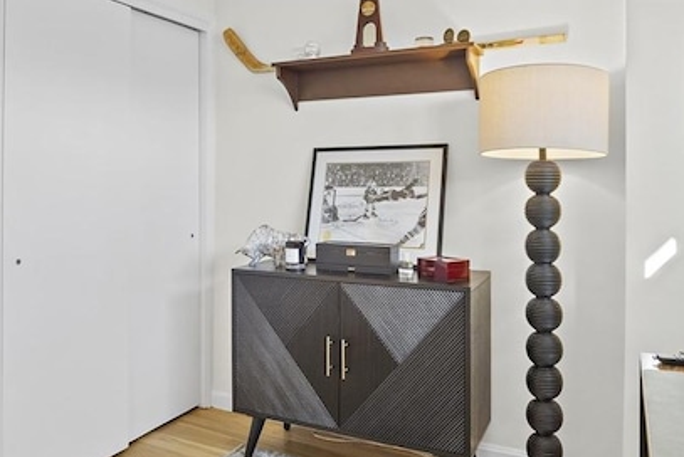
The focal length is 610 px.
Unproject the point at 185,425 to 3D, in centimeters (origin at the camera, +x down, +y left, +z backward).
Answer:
(105, 84, -323)

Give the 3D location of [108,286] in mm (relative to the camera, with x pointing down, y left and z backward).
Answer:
(266, 1082, -2754)

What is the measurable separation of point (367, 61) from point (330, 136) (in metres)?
0.44

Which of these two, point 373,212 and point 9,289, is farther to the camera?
point 373,212

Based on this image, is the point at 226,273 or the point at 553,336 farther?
the point at 226,273

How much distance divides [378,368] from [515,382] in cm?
71

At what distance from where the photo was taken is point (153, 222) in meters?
3.08

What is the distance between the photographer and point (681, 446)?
112 centimetres

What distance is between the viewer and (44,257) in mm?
2428

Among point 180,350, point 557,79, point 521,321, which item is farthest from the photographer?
point 180,350

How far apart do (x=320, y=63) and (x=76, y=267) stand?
4.83 ft

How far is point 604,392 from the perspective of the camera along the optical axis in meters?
2.66

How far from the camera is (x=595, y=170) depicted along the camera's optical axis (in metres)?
2.62

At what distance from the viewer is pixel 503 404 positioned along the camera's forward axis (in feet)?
9.32

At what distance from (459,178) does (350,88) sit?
2.35 ft

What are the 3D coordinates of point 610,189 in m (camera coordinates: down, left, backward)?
(-0.17, -1.11, -2.60)

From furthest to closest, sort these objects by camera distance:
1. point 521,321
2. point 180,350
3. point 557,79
point 180,350 > point 521,321 > point 557,79

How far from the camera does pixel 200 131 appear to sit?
3368 mm

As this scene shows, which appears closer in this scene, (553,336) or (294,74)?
(553,336)

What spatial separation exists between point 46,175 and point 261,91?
129cm

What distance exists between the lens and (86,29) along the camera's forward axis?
2556 mm

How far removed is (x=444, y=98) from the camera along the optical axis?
2867 mm

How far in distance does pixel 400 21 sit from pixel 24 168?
72.5 inches
